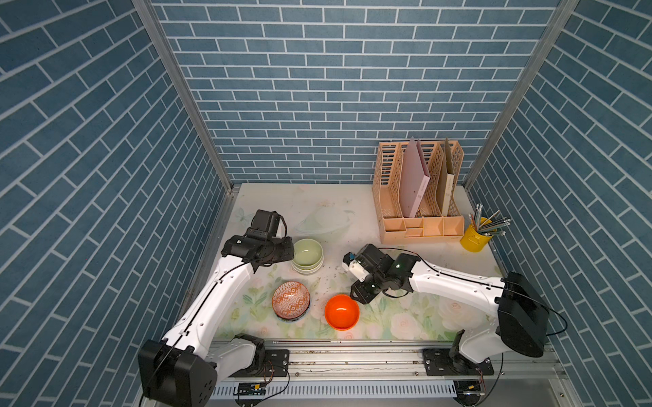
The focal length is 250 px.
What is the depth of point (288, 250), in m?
0.704
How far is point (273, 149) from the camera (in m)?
1.111
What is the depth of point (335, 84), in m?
0.885
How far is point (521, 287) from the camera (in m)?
0.450
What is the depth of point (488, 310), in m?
0.463
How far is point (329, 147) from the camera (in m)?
1.100
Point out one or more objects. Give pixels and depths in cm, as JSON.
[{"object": "red patterned bowl", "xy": [291, 300], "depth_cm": 83.7}, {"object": "white bowl", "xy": [312, 272], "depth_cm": 87.4}, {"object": "cream bowl", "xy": [314, 267], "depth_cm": 86.6}, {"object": "beige folder", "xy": [445, 187], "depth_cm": 90.3}, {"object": "aluminium mounting rail", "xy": [318, 359], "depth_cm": 77.2}, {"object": "pens bundle in cup", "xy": [490, 226], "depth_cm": 95.6}]
